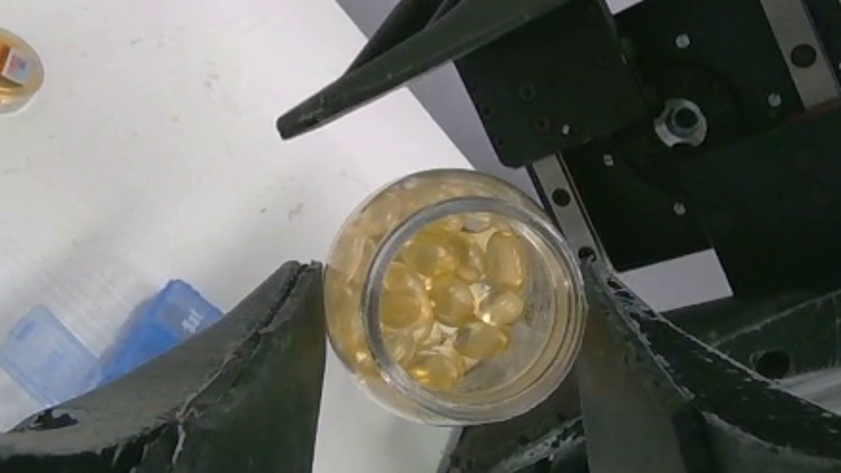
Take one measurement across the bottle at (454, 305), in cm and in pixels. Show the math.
Actual span ~ 4.4 cm
Endpoints: (454, 171), (454, 424)
Apparent span = 424 - 171 = 253 px
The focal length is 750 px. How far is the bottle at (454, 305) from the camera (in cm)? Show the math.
Distance from the camera = focal length * actual span / apparent span = 750 * 4.4 / 253 = 13.0 cm
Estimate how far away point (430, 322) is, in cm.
12.3
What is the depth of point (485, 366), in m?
0.122
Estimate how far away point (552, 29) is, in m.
0.204
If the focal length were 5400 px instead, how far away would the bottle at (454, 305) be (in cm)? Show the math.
Distance from the camera = focal length * actual span / apparent span = 5400 * 4.4 / 253 = 93.9 cm
